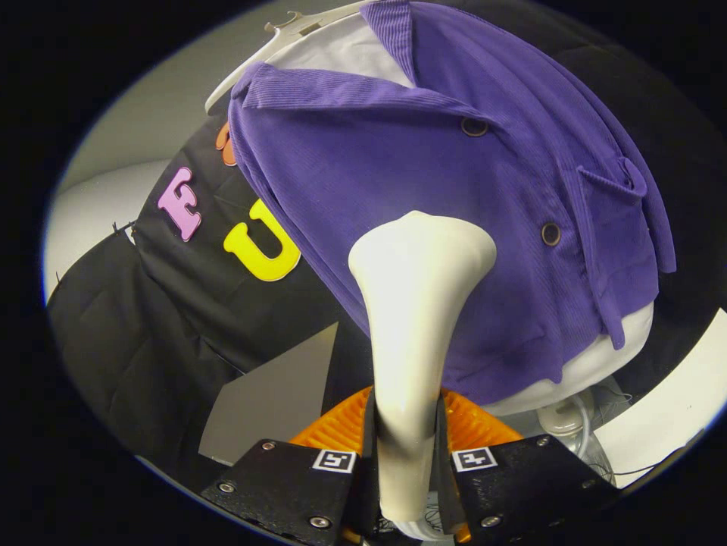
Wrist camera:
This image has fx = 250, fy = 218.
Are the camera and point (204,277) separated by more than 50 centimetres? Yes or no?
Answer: yes
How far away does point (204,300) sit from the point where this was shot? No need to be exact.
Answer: 82 centimetres
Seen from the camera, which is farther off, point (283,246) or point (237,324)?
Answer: point (237,324)
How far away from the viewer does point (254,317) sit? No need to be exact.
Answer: 82 centimetres
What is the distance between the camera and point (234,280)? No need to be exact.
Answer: 78 centimetres
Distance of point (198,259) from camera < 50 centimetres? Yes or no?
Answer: no
